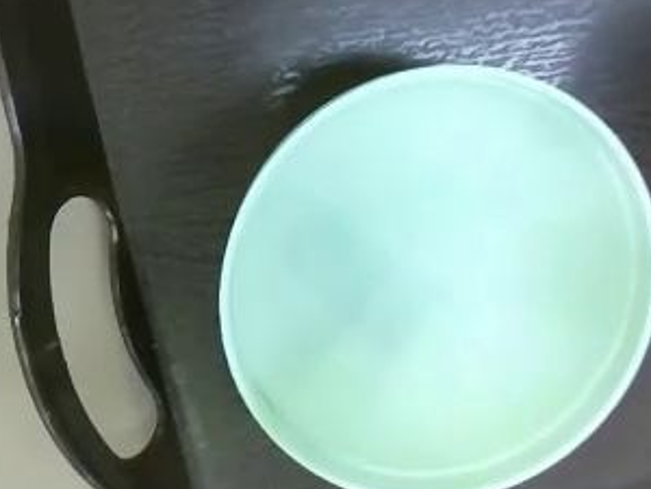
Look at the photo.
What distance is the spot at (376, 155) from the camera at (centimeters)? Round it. 22 centimeters
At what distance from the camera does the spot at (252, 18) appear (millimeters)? 216 millimeters
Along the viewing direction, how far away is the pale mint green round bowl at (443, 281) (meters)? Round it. 0.23 meters
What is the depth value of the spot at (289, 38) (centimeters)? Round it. 22 centimeters
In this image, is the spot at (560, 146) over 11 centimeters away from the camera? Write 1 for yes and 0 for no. 1
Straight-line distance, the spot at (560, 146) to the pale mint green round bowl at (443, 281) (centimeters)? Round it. 5 centimeters
